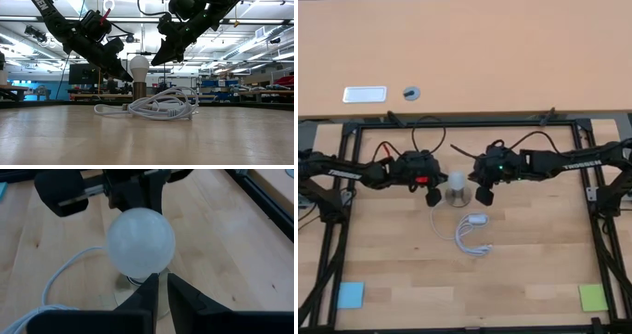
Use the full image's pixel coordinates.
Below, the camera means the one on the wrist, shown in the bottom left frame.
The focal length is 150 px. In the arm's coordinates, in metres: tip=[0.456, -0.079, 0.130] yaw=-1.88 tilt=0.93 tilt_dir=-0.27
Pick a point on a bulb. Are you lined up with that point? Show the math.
Bulb: at (140, 242)
Going straight down, the gripper lands at: (160, 313)
Offset right in the image ≈ -0.017 m
Offset up in the image ≈ 0.029 m
Image right, in the arm's axes = (cos(yaw), sin(yaw)) = (cos(-1.88), sin(-1.88)) = (-0.304, -0.953)
Image up, in the arm's axes = (-sin(yaw), cos(yaw)) = (0.953, -0.304)
Move = offset right × image right + offset up × image up = -0.017 × (-0.304, -0.953) + 0.029 × (0.953, -0.304) = (0.033, 0.007) m
New position = tip + move = (0.456, -0.079) + (0.033, 0.007) = (0.489, -0.072) m
Length of the move = √(0.033² + 0.007²) = 0.034 m
Lined up (within 0.02 m)? 0.034 ≥ 0.02, so no
